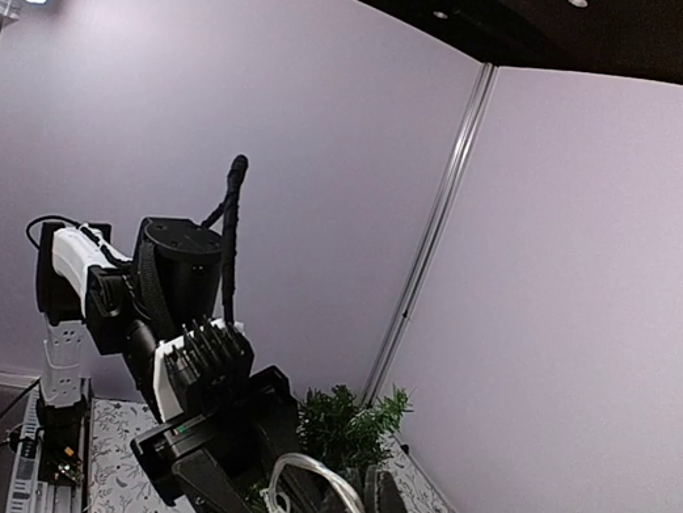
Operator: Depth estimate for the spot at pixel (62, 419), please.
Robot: 60.8 cm.
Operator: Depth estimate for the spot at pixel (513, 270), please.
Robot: 84.9 cm.
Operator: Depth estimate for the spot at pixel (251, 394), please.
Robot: 24.3 cm.
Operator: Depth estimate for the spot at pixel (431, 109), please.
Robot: 96.9 cm.
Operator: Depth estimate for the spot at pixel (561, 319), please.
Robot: 72.8 cm.
